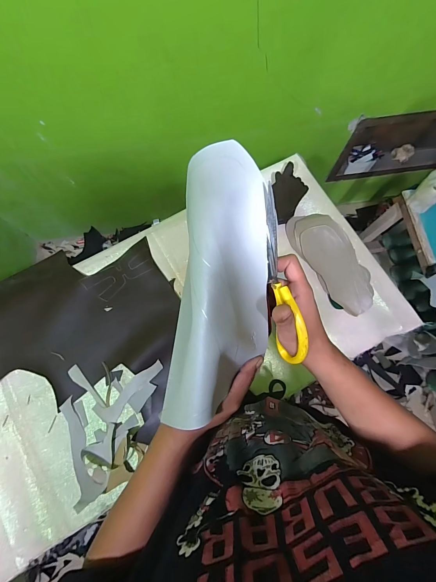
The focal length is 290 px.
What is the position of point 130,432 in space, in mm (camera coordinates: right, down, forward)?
(-216, 348, 712)

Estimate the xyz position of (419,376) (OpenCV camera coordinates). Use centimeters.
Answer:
(95.8, 40.5, 137.5)

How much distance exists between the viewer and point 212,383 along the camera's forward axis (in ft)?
1.046

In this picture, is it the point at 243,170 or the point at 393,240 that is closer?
the point at 243,170

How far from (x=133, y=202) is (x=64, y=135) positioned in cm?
43.4

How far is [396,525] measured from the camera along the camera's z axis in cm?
22.4

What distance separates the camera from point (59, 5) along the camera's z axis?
660 mm

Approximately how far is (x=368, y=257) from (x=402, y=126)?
881 millimetres

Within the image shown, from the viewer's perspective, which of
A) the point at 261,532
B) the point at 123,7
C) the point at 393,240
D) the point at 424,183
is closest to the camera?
the point at 261,532

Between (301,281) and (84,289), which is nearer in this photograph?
(301,281)

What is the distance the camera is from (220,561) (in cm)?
23.8

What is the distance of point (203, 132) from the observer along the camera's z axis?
988 millimetres

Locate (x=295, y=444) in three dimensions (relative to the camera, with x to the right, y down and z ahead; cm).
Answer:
(9.7, 19.1, 36.2)

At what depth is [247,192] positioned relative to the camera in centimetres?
30.6

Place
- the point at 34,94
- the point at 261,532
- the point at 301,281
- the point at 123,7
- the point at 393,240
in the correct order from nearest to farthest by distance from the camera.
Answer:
the point at 261,532
the point at 301,281
the point at 123,7
the point at 34,94
the point at 393,240

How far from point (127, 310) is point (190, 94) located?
0.676 meters

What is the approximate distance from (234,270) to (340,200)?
1.454 meters

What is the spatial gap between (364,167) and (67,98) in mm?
1208

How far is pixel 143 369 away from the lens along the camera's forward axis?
0.743 meters

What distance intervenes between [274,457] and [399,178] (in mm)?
1534

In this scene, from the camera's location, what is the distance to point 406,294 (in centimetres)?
123.3

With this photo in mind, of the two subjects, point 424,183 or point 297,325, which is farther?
point 424,183

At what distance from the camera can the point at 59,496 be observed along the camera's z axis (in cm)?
68.6
